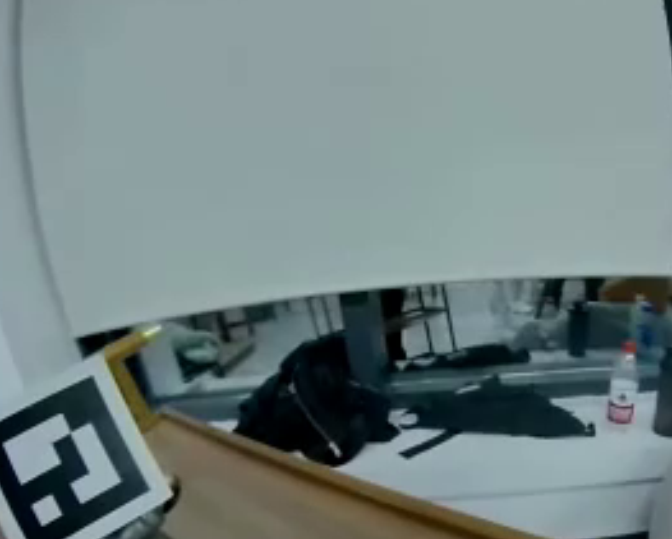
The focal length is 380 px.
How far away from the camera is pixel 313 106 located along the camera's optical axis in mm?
918

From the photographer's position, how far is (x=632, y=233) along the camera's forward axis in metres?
0.80

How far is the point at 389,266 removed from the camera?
918 mm

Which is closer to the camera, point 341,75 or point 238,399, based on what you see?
point 341,75

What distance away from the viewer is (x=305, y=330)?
11.453ft

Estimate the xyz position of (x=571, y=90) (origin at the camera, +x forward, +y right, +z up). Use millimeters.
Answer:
(810, 503, 439)

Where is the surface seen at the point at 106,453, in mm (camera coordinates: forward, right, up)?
(123, -88, -61)

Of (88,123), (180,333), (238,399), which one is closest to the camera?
(88,123)

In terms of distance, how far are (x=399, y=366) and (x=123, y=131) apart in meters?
1.10

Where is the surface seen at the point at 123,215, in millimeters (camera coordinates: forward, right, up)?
(1036, -562, 167)

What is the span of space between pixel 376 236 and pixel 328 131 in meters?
0.26

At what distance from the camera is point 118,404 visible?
0.13 m

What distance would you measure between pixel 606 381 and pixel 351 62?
1051 mm

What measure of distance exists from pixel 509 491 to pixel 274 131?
1.00 m

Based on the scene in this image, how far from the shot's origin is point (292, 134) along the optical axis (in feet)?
3.06

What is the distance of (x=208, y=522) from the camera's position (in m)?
0.30

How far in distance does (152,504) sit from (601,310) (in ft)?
5.09

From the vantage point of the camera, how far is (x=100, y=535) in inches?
4.20

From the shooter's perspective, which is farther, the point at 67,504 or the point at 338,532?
the point at 338,532

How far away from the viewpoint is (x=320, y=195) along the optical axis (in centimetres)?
93.4

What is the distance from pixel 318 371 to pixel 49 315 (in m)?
0.85

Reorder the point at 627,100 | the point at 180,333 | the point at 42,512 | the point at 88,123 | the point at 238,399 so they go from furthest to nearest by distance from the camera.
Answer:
the point at 180,333, the point at 238,399, the point at 88,123, the point at 627,100, the point at 42,512
